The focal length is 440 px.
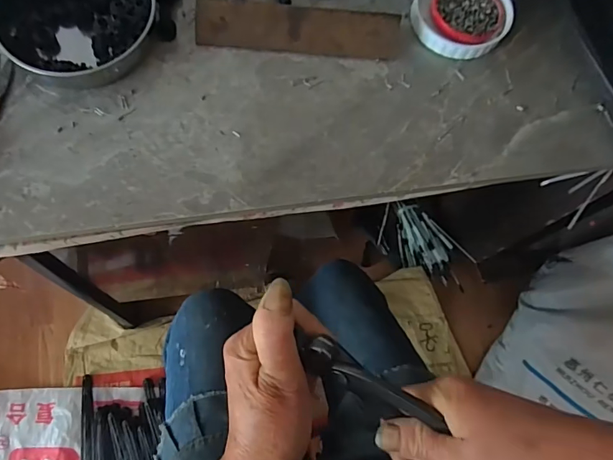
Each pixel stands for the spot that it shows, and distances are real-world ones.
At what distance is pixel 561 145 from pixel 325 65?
0.729ft

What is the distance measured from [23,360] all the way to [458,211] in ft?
3.80

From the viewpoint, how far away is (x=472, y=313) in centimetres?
121.5

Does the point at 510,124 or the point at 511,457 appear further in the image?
the point at 510,124

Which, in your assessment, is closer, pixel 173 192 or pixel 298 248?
pixel 173 192

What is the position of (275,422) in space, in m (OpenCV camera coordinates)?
(-0.018, 0.108, 0.237)

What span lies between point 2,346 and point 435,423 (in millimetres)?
1161

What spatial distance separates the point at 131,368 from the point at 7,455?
0.35m

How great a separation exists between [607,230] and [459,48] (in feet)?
2.33

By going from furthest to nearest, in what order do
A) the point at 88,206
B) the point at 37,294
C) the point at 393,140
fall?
the point at 37,294, the point at 393,140, the point at 88,206

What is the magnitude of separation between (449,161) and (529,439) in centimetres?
25.2

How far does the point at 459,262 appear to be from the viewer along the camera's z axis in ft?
4.05

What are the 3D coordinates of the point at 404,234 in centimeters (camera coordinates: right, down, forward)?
(25.8, 1.7, 124.9)

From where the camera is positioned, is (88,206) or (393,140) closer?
(88,206)

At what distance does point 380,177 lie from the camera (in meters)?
0.40

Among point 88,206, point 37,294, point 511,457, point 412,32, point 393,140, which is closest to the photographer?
point 511,457

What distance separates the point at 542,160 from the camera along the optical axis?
1.398ft

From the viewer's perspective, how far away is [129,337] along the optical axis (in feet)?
3.35

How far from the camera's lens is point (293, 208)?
38.5cm

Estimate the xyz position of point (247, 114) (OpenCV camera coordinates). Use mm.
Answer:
(-55, -102, 402)

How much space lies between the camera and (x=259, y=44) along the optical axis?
1.405 feet

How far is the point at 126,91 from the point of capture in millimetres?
396

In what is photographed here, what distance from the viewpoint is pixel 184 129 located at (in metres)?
0.39
